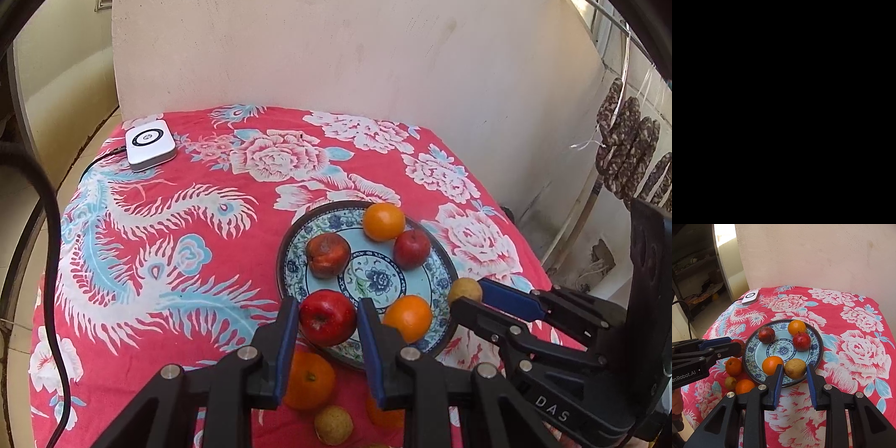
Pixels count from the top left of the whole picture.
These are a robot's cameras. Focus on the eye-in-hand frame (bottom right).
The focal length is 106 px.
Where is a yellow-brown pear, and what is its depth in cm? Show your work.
Location: (795, 368)
Endpoints: (795, 358), (795, 379)
Size in the image = 379 − 358 = 21 px
Real size ≈ 2.5 cm
Depth = focal length × real size / size in the image = 106 × 2.5 / 21 = 12.6 cm
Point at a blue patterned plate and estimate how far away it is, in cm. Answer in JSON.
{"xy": [754, 351], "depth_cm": 19.6}
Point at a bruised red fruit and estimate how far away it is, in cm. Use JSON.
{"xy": [766, 334], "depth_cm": 19.0}
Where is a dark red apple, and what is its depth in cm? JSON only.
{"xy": [801, 341], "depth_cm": 17.1}
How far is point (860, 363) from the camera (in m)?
0.160
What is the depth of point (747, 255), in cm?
31.0
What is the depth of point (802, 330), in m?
0.190
